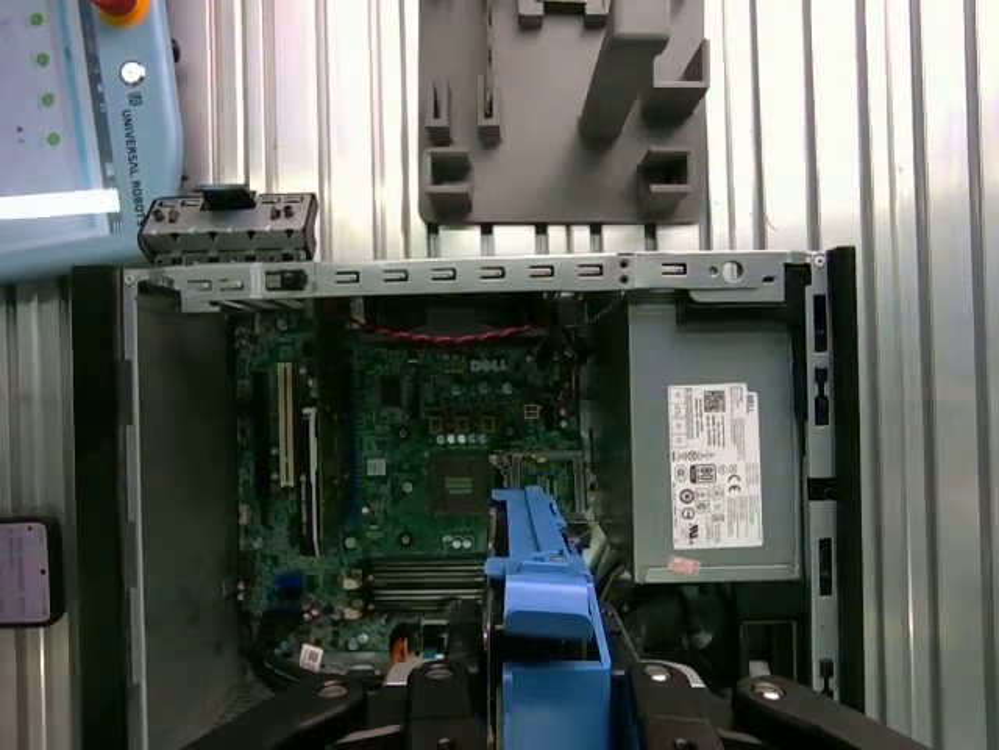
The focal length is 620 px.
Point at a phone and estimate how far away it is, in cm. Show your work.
Pixel: (33, 597)
Edges: (32, 517), (32, 627)
Span in pixels = 627 − 517 = 110 px
Physical span ≈ 7.9 cm
Depth = focal length × physical span ÷ span in pixels = 620 × 7.9 ÷ 110 = 44.5 cm
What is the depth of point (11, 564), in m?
0.44
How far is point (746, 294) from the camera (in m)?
0.28
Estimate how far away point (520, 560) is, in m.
0.16
